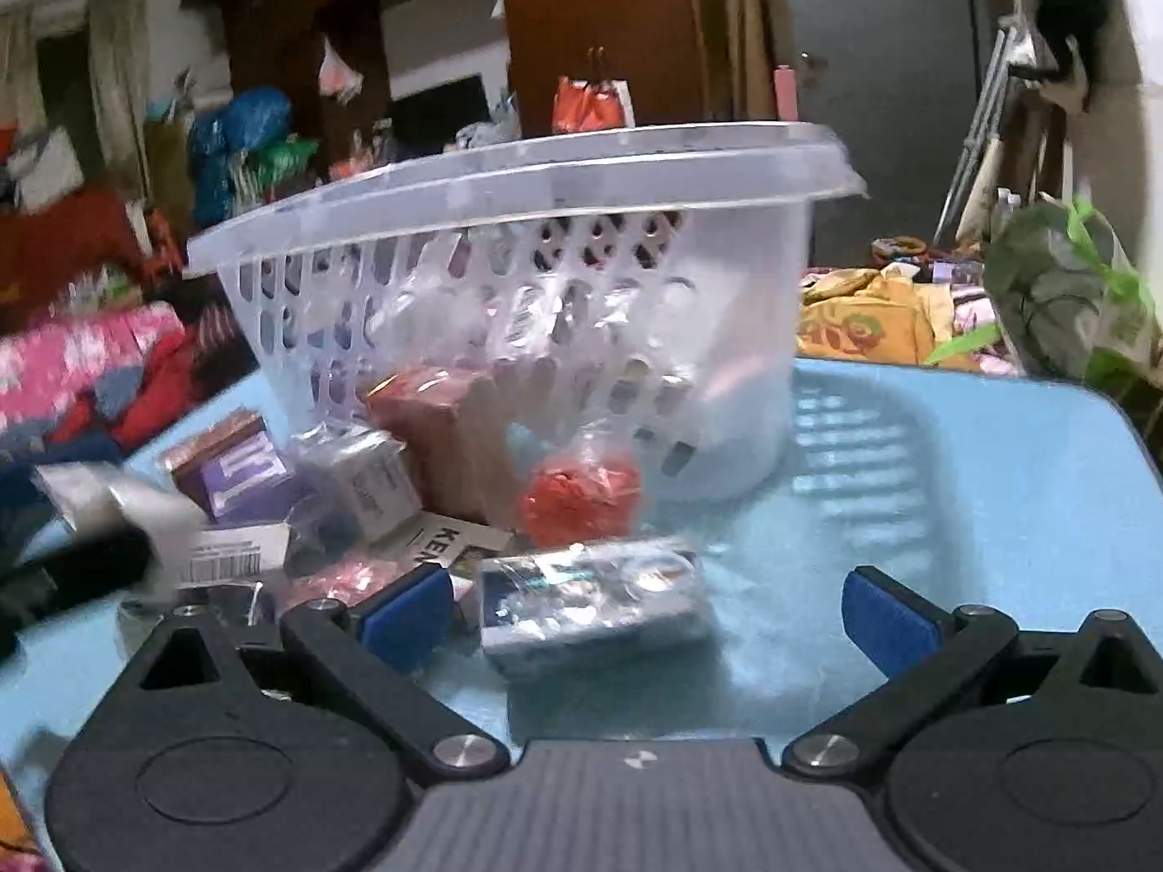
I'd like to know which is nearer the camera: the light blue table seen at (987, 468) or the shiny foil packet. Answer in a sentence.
Between the shiny foil packet and the light blue table, the nearer to the camera turns out to be the shiny foil packet.
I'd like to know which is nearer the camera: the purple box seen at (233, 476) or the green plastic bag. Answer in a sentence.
Between the green plastic bag and the purple box seen at (233, 476), the nearer to the camera turns out to be the purple box.
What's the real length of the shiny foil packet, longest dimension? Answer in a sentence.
The actual length of the shiny foil packet is close to 6.1 centimeters.
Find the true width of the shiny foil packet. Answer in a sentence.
The shiny foil packet is roughly 3.4 centimeters across.
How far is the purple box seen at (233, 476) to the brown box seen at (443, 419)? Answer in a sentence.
The distance from the purple box seen at (233, 476) to the brown box seen at (443, 419) is 10.4 centimeters.
